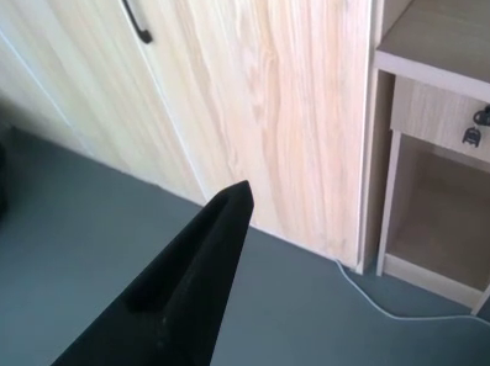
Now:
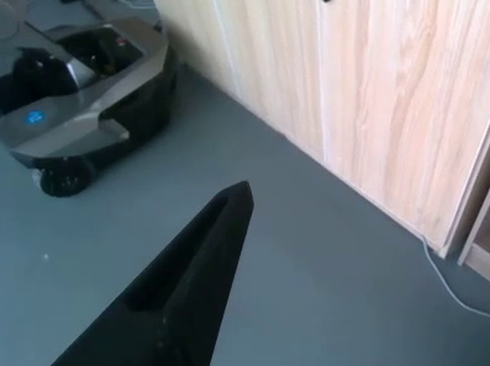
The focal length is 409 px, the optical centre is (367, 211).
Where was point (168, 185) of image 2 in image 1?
[28, 278]
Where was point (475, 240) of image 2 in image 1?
[387, 251]
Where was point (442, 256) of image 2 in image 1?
[359, 272]
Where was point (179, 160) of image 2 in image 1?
[36, 244]
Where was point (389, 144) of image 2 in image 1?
[270, 178]
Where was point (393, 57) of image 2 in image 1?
[242, 91]
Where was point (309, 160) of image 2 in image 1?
[194, 205]
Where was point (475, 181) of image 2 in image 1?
[368, 198]
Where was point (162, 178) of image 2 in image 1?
[17, 271]
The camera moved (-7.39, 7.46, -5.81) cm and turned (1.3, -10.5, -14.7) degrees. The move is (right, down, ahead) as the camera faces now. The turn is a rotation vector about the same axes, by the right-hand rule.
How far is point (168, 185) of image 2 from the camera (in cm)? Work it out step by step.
Match in image 1: (28, 278)
Lens distortion: small
Without the rotation = (28, 278) rotated by (-1.3, 10.5, 14.7) degrees = (132, 210)
Parallax in x = 132 − 168 = -36 px
Pixels from centre = 132 − 367 = -235 px
Depth = (focal length × move right − pixels from centre × move ahead) ÷ parallax = (409 × (-7.39) − (-235) × (-5.81)) ÷ (-36) = (-3022.51 − 1365.35) ÷ (-36) = -4387.86 ÷ (-36) = 121.9 cm
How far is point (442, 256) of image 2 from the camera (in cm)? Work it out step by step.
Match in image 1: (359, 272)
Lens distortion: small
Without the rotation = (359, 272) rotated by (-1.3, 10.5, 14.7) degrees = (417, 288)
Parallax in y = 288 − 256 = 32 px
Pixels from centre = 288 − 211 = 77 px
Depth = (focal length × move down − pixels from centre × move ahead) ÷ parallax = (409 × 7.46 − 77 × (-5.81)) ÷ 32 = (3051.14 − (-447.37)) ÷ 32 = 3498.51 ÷ 32 = 109.3 cm
